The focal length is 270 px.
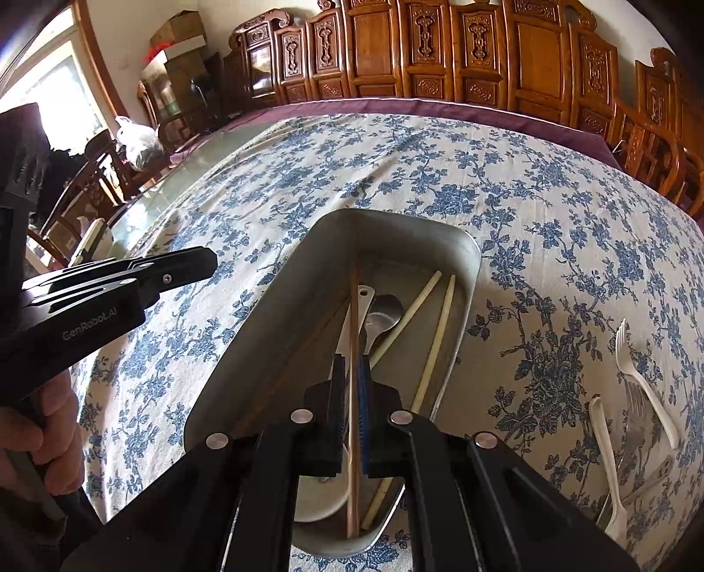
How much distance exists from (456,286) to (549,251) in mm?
117

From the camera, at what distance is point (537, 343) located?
0.165 m

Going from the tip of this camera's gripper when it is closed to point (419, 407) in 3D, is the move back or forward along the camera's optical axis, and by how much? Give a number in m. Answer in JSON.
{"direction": "forward", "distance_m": 0.028}

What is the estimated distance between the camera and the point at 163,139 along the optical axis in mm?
1083

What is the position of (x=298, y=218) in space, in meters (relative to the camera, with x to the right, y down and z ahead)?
(-0.059, -0.090, 0.299)

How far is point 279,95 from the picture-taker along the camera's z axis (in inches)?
45.87

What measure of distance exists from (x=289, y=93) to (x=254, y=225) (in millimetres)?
1323

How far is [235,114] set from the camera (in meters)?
1.318

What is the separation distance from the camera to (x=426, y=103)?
0.806m

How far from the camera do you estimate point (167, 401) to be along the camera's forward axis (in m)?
0.193

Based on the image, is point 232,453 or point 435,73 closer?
point 232,453

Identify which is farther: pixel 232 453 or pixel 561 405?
pixel 561 405

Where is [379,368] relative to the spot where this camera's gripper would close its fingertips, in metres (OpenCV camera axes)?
(0.019, 0.013, 0.052)

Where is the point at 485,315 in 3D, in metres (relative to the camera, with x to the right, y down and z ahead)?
(0.103, 0.014, 0.188)

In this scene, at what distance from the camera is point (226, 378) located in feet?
0.490

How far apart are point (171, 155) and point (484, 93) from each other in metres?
1.609

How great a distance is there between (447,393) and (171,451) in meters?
0.225

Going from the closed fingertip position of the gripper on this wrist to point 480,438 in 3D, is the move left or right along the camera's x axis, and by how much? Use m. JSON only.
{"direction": "right", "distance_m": 0.037}

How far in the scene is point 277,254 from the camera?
10.52 inches

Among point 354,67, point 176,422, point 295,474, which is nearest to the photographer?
point 295,474

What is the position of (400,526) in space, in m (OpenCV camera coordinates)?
(0.030, 0.138, 0.117)

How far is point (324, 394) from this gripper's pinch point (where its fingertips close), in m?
0.038

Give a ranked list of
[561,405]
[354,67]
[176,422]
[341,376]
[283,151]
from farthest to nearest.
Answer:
[354,67] > [283,151] > [176,422] > [561,405] > [341,376]

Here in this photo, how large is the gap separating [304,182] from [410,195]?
5.96 inches

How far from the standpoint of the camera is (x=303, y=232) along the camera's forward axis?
277mm

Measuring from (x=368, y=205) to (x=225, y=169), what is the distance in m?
0.356
